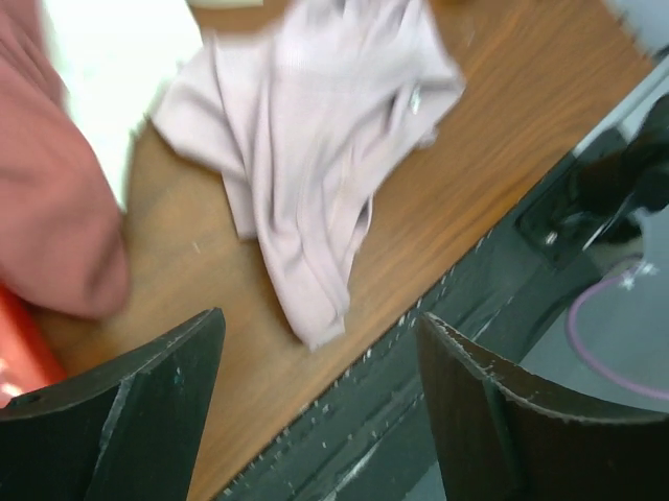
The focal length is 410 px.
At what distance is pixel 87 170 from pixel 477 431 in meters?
0.252

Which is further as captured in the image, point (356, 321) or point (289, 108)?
point (356, 321)

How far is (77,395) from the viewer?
7.3 centimetres

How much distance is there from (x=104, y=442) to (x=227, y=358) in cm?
25.2

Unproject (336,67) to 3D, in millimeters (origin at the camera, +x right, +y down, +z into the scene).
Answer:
(-4, -150, 325)

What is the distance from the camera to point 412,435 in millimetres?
346

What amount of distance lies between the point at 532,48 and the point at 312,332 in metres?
0.415

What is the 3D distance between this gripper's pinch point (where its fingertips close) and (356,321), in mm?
208

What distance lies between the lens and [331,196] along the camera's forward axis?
0.325m

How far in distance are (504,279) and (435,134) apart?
15.9 centimetres

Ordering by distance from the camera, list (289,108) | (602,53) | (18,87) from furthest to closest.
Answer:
(602,53) > (289,108) > (18,87)

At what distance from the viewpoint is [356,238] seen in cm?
34.6

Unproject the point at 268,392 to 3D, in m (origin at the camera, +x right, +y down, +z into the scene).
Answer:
(-0.058, 0.110, 0.322)

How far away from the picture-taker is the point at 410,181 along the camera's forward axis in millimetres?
389

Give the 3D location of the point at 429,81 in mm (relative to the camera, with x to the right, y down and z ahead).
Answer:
(85, -166, 391)

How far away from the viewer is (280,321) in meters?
0.333

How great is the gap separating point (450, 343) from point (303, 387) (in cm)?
24.5

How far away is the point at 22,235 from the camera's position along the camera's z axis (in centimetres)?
22.6

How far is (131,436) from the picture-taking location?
0.082 metres

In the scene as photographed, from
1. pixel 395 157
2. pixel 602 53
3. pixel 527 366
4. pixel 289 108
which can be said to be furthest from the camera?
pixel 602 53

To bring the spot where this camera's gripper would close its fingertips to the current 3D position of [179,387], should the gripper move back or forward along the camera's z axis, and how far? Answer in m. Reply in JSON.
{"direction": "back", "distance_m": 0.042}

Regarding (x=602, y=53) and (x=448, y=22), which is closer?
(x=448, y=22)

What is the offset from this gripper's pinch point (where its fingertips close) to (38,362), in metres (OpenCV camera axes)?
(-0.155, 0.034, 0.068)

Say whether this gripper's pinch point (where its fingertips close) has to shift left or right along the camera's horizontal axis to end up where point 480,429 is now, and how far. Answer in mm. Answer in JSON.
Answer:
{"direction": "right", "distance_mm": 37}

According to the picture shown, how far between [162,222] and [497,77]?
374 millimetres

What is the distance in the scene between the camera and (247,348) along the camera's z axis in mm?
322

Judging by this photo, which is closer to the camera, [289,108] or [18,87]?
[18,87]
